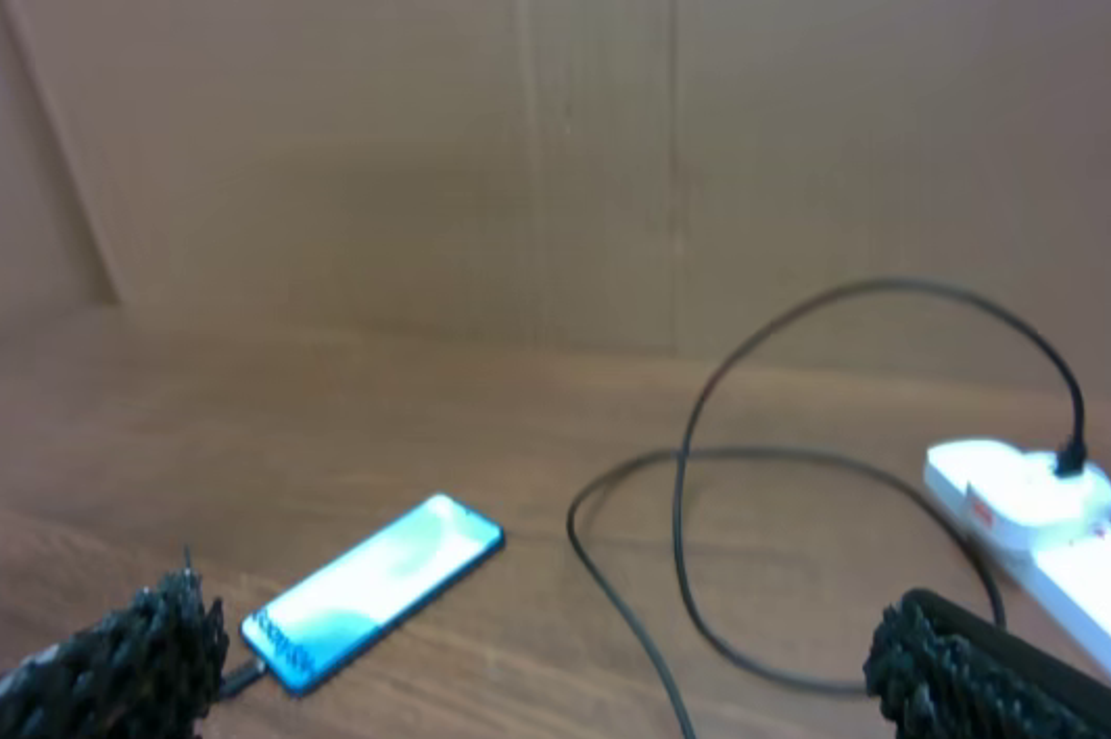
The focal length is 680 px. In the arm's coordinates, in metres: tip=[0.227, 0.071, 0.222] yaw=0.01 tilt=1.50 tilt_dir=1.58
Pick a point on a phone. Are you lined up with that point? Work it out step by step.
Phone: at (331, 616)
Spot straight below the gripper: below the picture
Offset right in the picture ≈ -0.161 m
Offset up in the picture ≈ 0.218 m
Picture right, in the arm's axes = (cos(yaw), sin(yaw)) = (cos(0.01), sin(0.01)) = (1.000, 0.010)
Picture up, in the arm's axes = (-sin(yaw), cos(yaw)) = (-0.010, 1.000)
Move = offset right * picture right + offset up * picture up = -0.161 * (1.000, 0.010) + 0.218 * (-0.010, 1.000) = (-0.163, 0.216) m
Target = tip + move = (0.227, 0.071) + (-0.163, 0.216) = (0.064, 0.287) m
Length of the move = sqrt((-0.163)^2 + 0.216^2) = 0.271 m
Lined up (within 0.02 m)? 0.271 >= 0.02, so no
